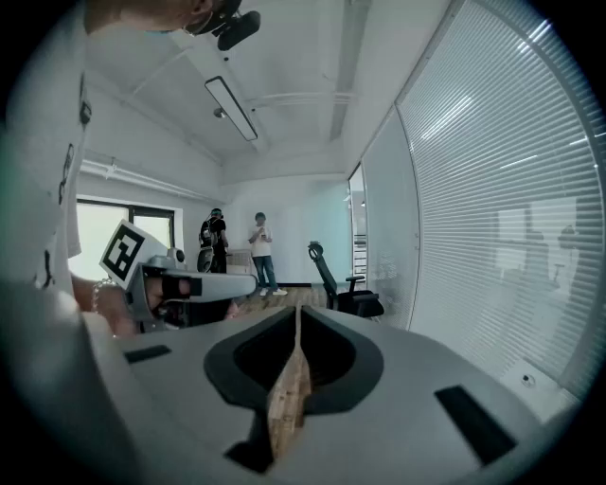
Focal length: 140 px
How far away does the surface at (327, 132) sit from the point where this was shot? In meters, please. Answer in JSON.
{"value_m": 2.736}
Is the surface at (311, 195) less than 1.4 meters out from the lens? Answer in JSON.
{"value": false}
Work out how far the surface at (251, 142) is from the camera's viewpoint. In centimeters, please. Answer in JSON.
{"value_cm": 263.0}
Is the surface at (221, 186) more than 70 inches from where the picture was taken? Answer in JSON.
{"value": true}
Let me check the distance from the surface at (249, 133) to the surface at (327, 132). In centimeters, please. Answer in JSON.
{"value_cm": 176.9}
